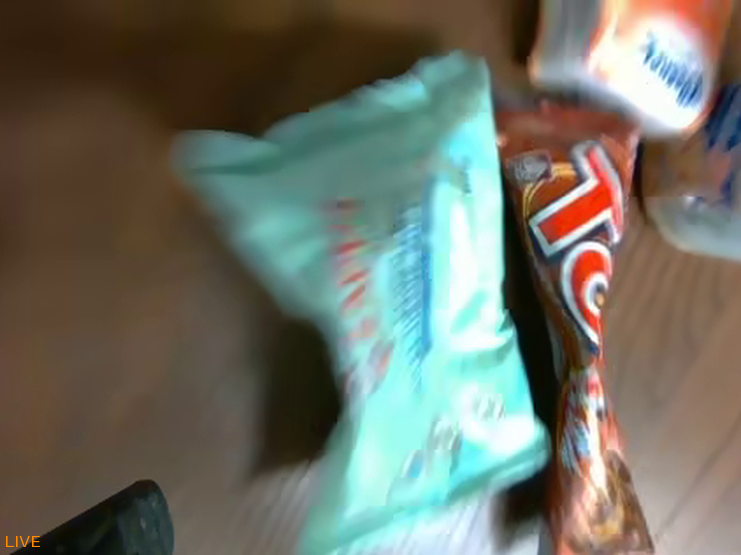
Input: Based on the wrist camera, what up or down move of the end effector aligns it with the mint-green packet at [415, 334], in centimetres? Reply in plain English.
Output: 0.6cm up.
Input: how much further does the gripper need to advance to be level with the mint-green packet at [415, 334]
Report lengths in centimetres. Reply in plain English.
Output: Looks like 5.9cm.
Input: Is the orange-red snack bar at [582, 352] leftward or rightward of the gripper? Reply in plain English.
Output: For the orange-red snack bar at [582, 352], it's right.
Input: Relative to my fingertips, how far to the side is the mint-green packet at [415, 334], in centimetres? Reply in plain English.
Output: Looks like 0.8cm to the left.
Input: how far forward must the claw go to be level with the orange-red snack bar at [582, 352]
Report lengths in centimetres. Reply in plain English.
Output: Estimated 8.3cm.
